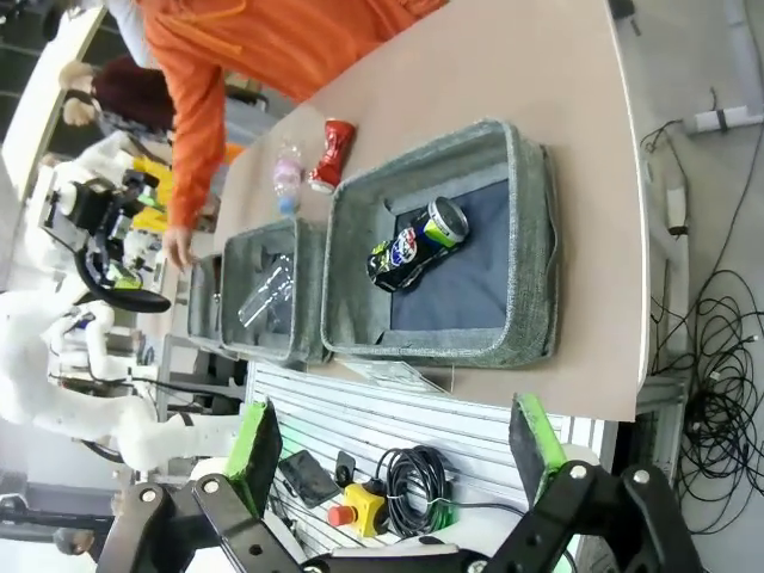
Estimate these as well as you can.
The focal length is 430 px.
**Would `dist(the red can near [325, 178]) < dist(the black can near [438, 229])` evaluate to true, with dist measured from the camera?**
no

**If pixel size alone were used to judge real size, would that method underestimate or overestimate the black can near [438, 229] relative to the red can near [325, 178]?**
overestimate

